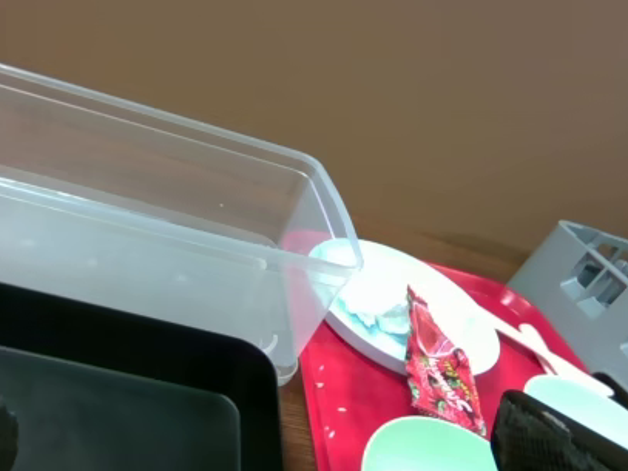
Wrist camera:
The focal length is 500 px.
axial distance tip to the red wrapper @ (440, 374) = 8.2 in
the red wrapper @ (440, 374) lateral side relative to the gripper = Right
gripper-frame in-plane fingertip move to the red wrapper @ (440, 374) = Right: 5.3 in, then down: 6.8 in
